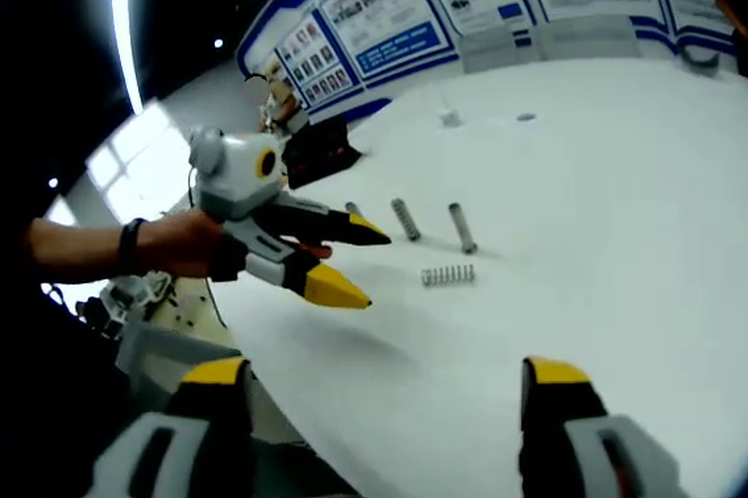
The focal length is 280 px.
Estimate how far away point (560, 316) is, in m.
0.18
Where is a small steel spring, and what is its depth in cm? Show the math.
Location: (454, 274)
Edge pixels: (421, 278), (474, 272)
Apparent span = √((474 − 421)² + (278 − 272)²) = 53 px
Actual span ≈ 5.2 cm
Distance from the camera = focal length × actual span ÷ apparent span = 280 × 5.2 ÷ 53 = 27.5 cm
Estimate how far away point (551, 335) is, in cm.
17.2
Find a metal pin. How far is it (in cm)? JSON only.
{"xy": [454, 208], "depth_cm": 25.7}
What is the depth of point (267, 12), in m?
2.48
